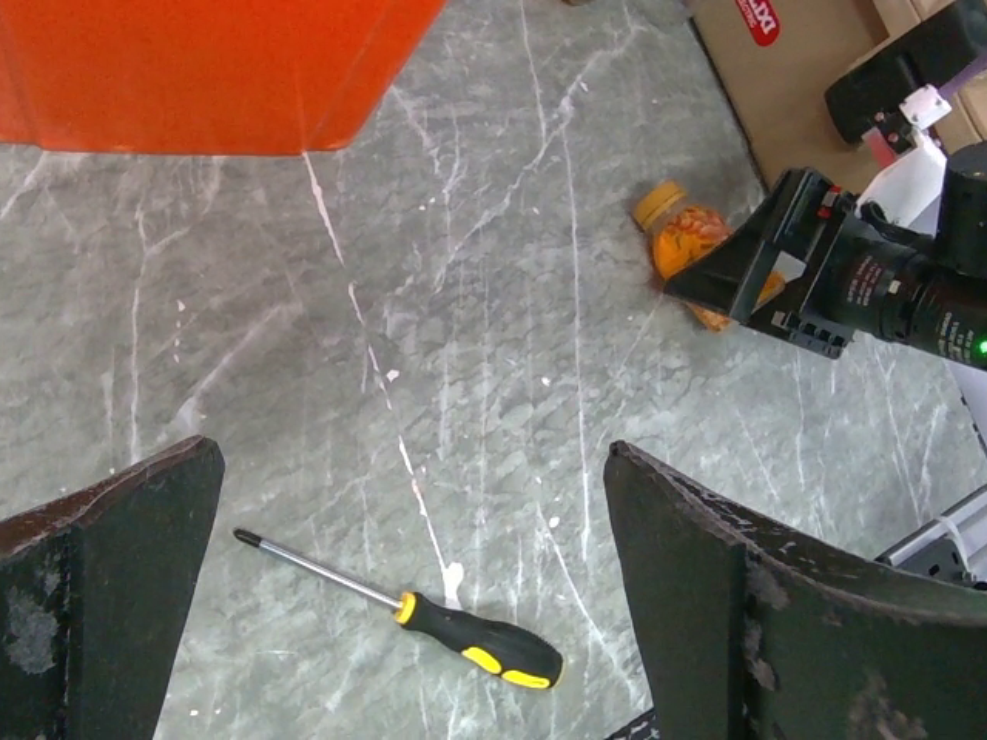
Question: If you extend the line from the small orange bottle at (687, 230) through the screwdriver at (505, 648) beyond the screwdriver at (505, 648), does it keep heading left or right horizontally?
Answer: left

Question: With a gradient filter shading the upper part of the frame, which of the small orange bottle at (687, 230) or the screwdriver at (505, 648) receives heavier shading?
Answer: the small orange bottle

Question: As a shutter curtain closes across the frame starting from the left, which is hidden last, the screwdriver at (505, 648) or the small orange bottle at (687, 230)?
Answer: the small orange bottle

